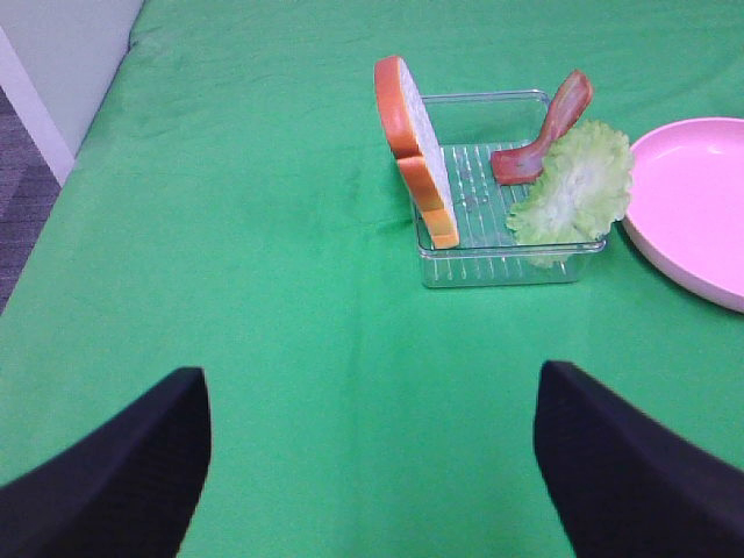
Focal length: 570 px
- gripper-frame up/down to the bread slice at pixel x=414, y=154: up by 0.5 cm
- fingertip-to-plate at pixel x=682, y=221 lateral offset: right by 25.8 cm
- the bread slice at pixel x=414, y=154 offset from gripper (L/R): right by 3.1 cm
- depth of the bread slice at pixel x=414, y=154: 35.0 cm
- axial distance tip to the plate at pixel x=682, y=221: 34.2 cm
